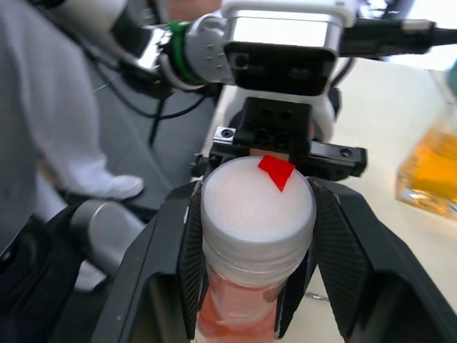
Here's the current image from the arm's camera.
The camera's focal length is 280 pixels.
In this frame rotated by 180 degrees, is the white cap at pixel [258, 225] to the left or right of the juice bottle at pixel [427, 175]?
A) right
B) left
A)
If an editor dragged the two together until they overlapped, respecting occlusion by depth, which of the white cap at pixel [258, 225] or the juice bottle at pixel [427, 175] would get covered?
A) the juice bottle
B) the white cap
A)
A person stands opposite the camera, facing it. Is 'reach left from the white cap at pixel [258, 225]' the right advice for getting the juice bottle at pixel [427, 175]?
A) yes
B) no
A)
